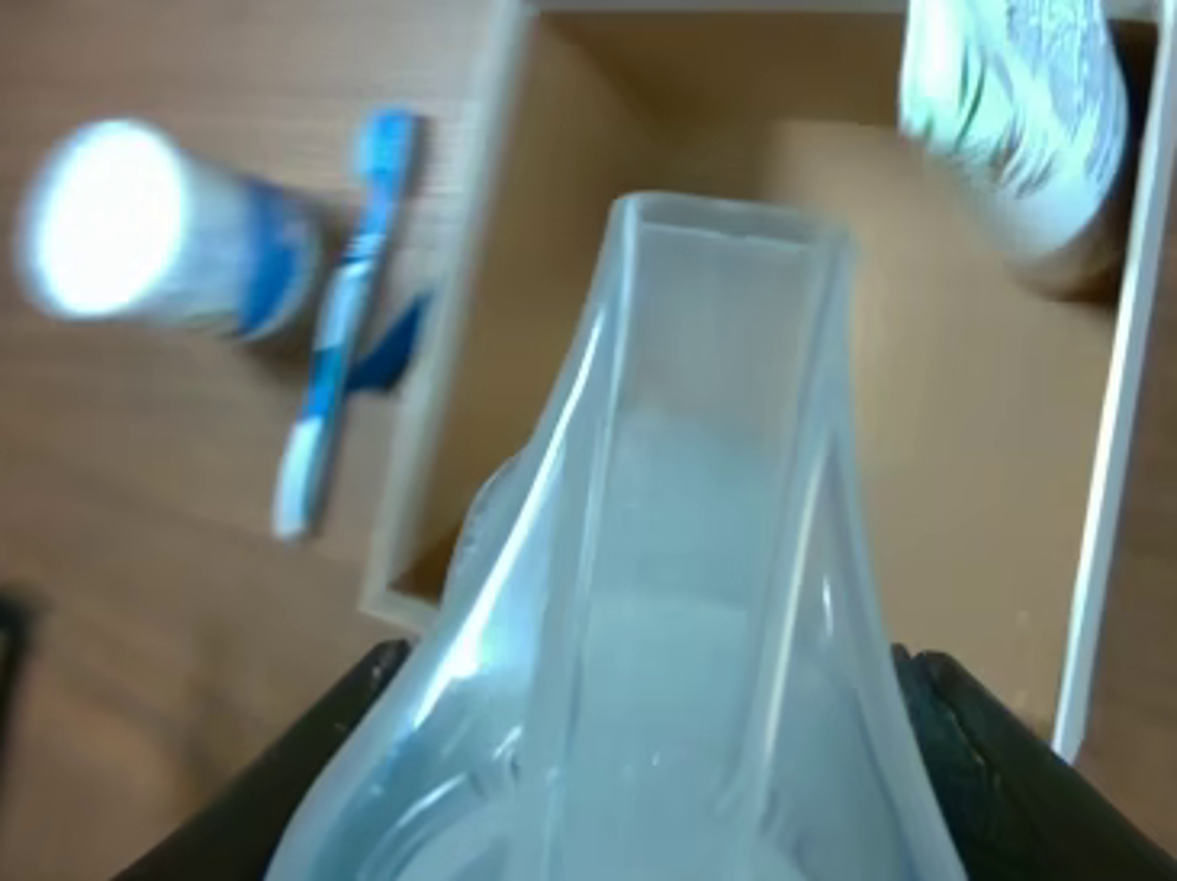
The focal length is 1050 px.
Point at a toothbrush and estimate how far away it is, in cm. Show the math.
Location: (384, 152)
Edges: (280, 534), (395, 109)
Size in the image = √((395 - 280)² + (534 - 109)²) = 440 px
Physical size ≈ 18.7 cm
Depth = focal length × physical size / size in the image = 1050 × 18.7 / 440 = 44.6 cm
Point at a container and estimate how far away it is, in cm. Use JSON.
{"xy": [664, 88], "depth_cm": 36.0}
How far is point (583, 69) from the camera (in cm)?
34.2
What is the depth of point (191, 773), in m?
0.439
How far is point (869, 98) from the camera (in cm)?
33.3
